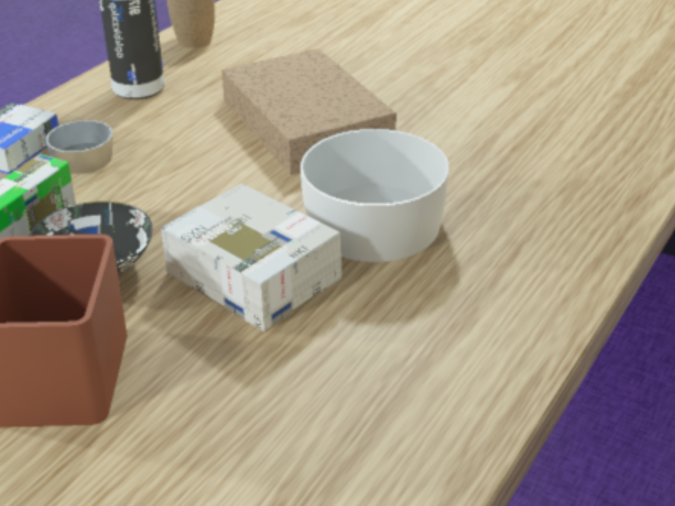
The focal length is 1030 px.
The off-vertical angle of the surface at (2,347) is 0°.
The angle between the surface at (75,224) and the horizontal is 51°.
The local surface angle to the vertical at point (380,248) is 9°.
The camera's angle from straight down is 54°.
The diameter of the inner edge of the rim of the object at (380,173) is 11 cm.
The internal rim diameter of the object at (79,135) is 6 cm.
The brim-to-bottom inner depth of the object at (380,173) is 5 cm.
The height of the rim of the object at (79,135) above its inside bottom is 2 cm.
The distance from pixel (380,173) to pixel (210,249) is 20 cm.
